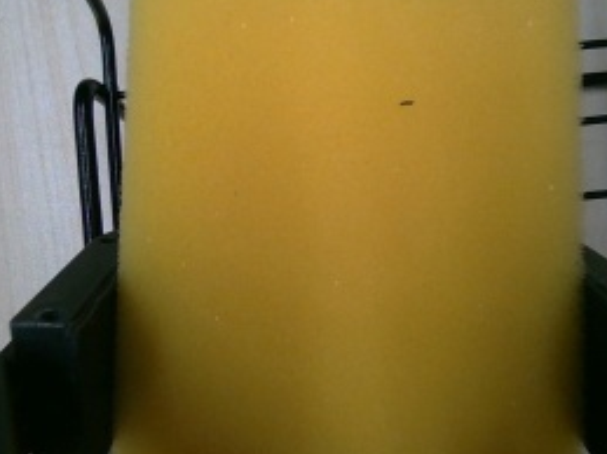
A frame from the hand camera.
* **yellow sponge (x, y):** (348, 218)
* **the spot at (392, 235) z-depth:** 63 mm
* **spatial distance the spot at (575, 366) to the spot at (528, 408):** 11 mm
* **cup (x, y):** not in the image
